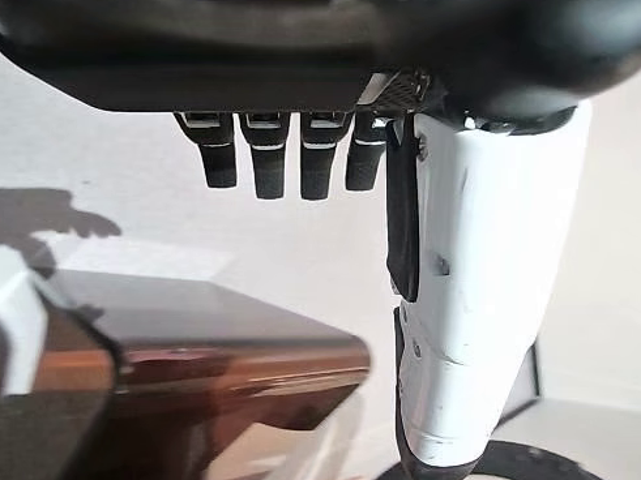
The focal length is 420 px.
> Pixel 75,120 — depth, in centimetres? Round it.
about 55 centimetres
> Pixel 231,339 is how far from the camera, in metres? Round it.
about 0.32 metres
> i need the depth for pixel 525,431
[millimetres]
about 1279 millimetres
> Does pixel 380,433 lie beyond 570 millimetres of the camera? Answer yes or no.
yes
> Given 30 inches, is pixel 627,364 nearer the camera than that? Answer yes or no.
no
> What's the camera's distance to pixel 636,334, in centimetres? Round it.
about 141 centimetres
